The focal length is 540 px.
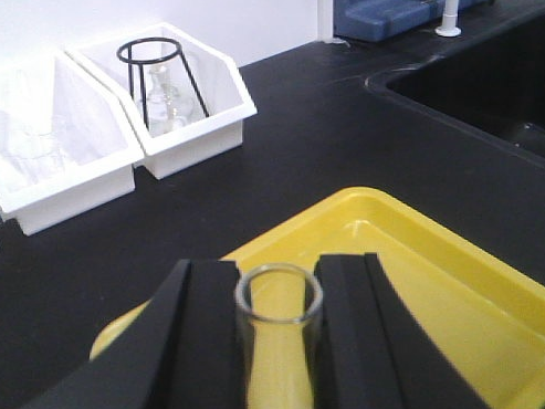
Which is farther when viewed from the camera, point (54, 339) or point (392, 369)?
point (54, 339)

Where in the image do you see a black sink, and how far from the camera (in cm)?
(531, 97), 116.5 cm

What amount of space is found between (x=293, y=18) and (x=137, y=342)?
94.7 cm

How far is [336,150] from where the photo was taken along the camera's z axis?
28.38 inches

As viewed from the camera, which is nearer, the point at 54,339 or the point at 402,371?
the point at 402,371

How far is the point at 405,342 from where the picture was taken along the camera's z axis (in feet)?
0.317

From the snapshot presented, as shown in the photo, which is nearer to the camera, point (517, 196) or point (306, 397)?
point (306, 397)

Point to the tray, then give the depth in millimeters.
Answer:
[464,285], 523 millimeters

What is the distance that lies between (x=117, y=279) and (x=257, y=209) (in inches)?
6.71

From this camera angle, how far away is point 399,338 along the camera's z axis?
0.320ft

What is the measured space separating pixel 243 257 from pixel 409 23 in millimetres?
664

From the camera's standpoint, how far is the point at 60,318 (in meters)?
0.524

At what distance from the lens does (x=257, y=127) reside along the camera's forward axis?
0.779m

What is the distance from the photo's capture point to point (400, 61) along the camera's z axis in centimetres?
92.4

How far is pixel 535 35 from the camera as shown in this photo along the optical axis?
1.084 metres

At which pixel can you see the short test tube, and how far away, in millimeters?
(279, 389), 107 millimeters

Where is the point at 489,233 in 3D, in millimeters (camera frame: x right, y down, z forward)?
(229, 31, 581)

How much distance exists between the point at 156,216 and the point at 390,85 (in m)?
0.456

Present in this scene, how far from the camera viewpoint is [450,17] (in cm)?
98.3

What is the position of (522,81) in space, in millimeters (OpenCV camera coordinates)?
(526, -260, 1135)
